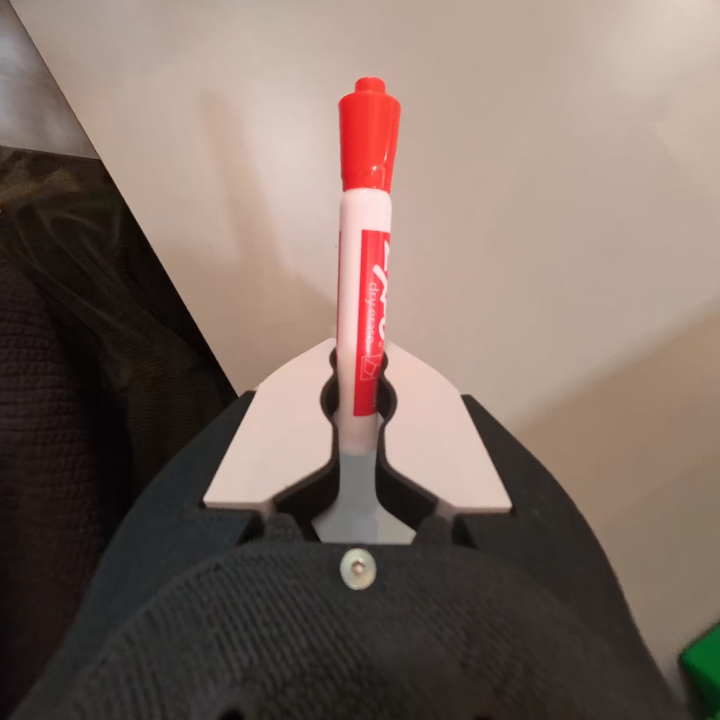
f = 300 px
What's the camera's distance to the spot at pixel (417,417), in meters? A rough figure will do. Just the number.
0.09
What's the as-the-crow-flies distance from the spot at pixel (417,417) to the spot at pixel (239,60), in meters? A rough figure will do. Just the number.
0.24
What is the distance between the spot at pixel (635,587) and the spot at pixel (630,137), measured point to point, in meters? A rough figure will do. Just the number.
0.27
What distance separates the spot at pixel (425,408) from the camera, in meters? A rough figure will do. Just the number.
0.09
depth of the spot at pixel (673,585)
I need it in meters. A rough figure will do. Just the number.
0.16
